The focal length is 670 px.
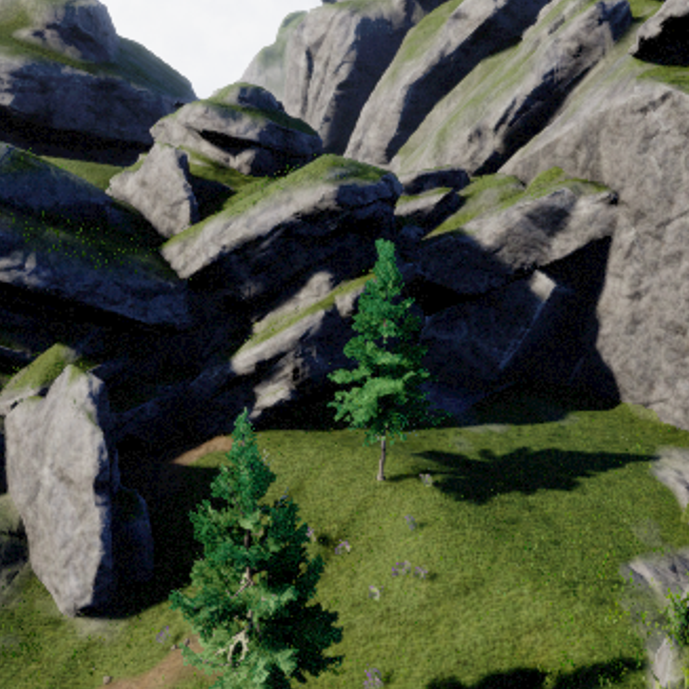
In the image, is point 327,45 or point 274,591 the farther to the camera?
point 327,45

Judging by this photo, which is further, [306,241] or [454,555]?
[306,241]

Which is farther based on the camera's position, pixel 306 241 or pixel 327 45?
pixel 327 45

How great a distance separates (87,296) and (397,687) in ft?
70.4

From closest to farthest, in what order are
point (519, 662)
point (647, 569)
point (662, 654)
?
point (662, 654) < point (519, 662) < point (647, 569)

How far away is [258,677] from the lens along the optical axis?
15871 mm

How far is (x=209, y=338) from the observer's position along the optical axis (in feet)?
121

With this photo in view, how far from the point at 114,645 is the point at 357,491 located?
34.2 feet

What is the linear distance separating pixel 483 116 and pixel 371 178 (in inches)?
708

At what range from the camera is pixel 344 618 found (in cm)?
2535

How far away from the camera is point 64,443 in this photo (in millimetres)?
28859

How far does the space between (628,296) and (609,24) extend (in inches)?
918

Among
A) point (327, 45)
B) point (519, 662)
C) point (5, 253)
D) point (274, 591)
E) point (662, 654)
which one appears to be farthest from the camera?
point (327, 45)

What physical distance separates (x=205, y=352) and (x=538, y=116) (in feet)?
94.6

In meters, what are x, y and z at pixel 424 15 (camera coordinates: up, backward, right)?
(36.27, -70.70, 8.95)

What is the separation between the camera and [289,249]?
33.5m

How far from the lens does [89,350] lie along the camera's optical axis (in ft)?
114

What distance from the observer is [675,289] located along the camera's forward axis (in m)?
33.2

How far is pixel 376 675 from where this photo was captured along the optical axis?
2253cm

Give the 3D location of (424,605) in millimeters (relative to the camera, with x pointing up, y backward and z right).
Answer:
(-9075, -24446, 2993)

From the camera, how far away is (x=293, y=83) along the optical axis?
239ft

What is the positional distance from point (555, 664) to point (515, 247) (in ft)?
73.8

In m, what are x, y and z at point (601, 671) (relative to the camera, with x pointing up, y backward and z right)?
(-9.64, -20.08, 7.75)
